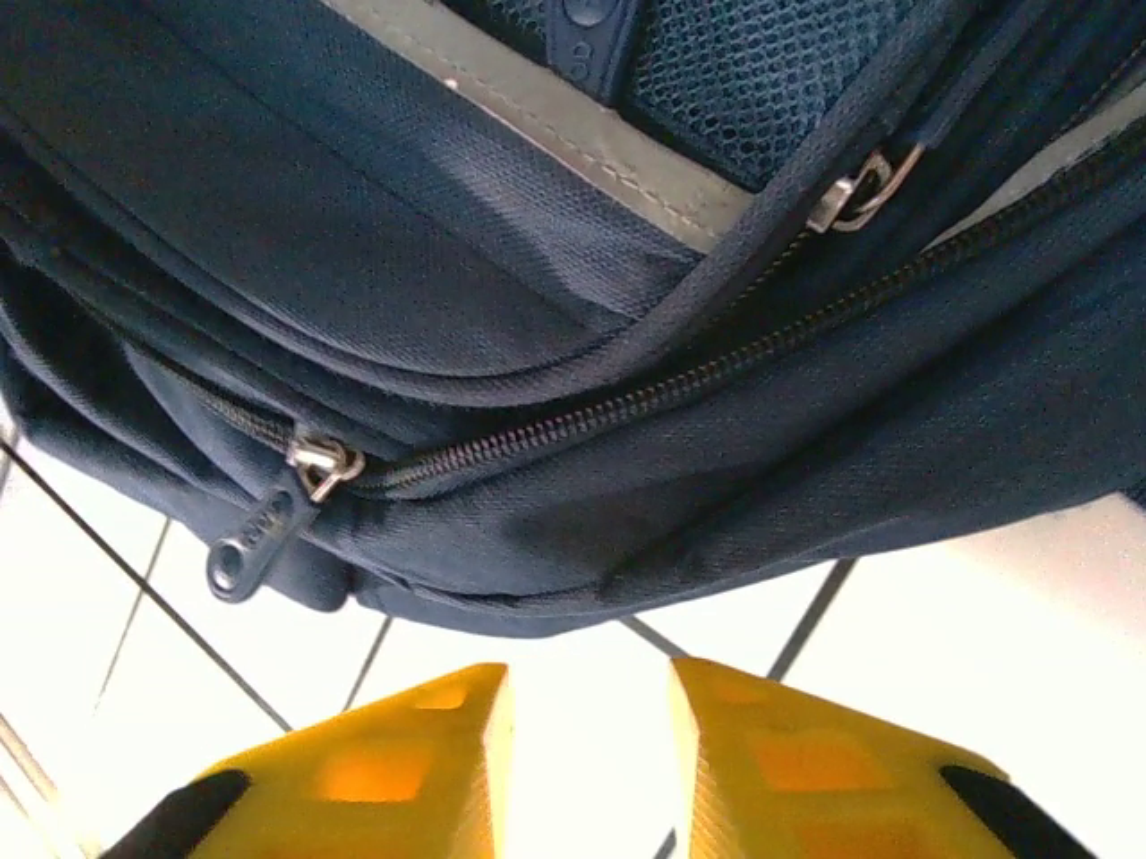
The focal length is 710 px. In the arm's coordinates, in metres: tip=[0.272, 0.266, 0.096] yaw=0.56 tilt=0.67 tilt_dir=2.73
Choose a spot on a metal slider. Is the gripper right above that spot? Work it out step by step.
Metal slider: at (860, 188)
Going straight down, the gripper lands at: (729, 601)
Offset right in the image ≈ 0.037 m
Offset up in the image ≈ 0.062 m
Image right, in the arm's axes = (cos(yaw), sin(yaw)) = (cos(0.56), sin(0.56)) = (0.847, 0.531)
Image up, in the arm's axes = (-sin(yaw), cos(yaw)) = (-0.531, 0.847)
Move = offset right · image right + offset up · image up = 0.037 · (0.847, 0.531) + 0.062 · (-0.531, 0.847) = (-0.002, 0.072) m
Target = tip + move = (0.272, 0.266) + (-0.002, 0.072) = (0.270, 0.338) m
Distance to move = √((-0.002)² + 0.072²) = 0.072 m
Lined up (within 0.02 m)? 0.072 ≥ 0.02, so no
